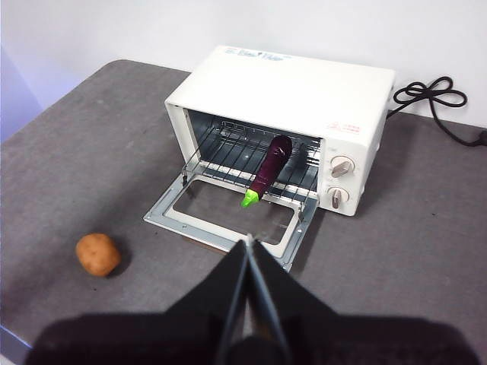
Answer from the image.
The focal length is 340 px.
The round orange-brown potato is roughly 8 centimetres across.
The width across the eggplant works out to 4 centimetres.
